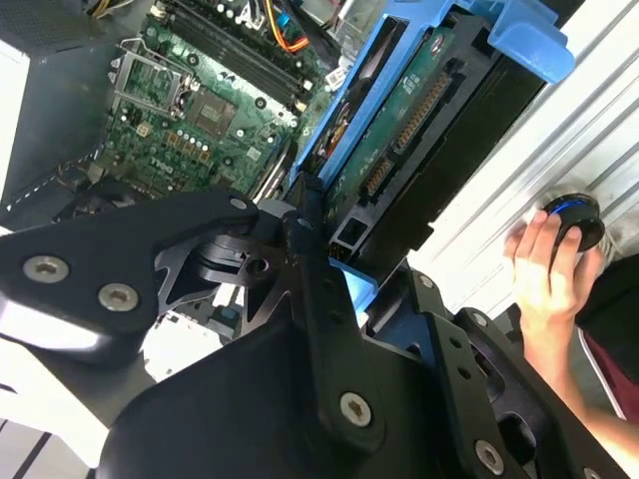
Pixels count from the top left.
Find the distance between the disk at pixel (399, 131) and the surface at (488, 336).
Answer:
Around 2.5 inches.
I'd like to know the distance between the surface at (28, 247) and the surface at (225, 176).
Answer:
They're about 15.1 inches apart.
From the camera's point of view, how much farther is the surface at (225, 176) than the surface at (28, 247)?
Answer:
The surface at (225, 176) is farther by 14.7 inches.
